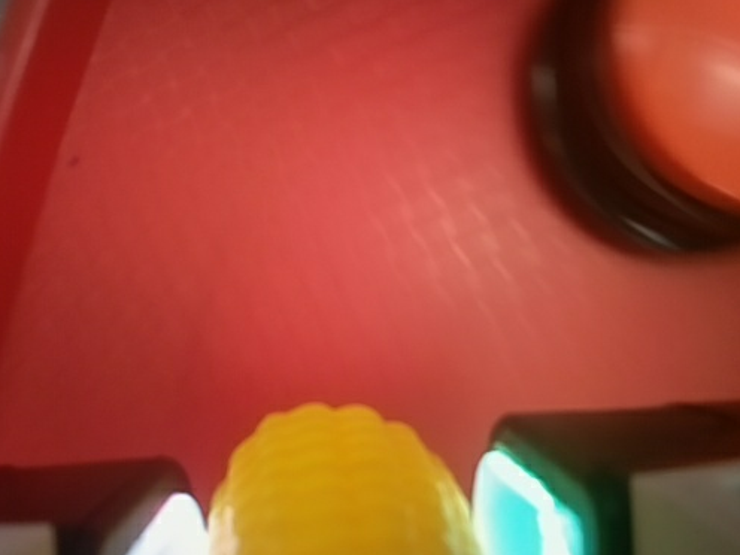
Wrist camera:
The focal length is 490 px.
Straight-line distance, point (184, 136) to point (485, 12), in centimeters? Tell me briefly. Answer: Estimated: 8.2 cm.
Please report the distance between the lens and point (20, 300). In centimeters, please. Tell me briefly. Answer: Around 12.3 cm.
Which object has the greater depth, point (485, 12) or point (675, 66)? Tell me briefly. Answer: The more distant is point (485, 12).
